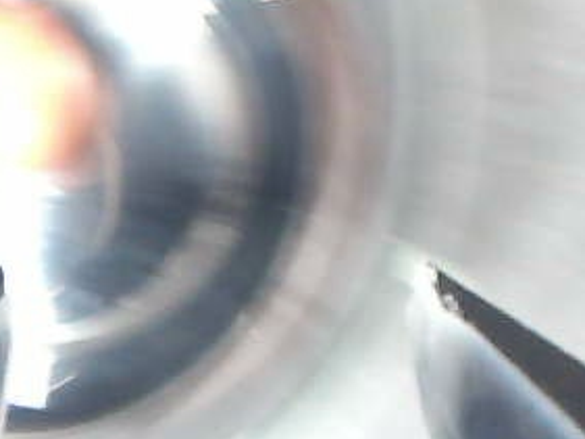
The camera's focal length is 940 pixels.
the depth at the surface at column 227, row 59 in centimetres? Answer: 31.2
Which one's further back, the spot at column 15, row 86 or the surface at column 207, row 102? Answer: surface at column 207, row 102
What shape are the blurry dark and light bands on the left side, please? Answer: They are curved, like parts of round rings.
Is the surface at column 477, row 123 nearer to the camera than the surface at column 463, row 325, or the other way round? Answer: surface at column 463, row 325
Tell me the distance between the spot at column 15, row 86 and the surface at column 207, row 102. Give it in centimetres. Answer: 7.3
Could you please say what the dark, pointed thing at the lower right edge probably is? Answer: Probably a gripper finger.
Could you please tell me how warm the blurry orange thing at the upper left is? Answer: Can't tell from the photo.
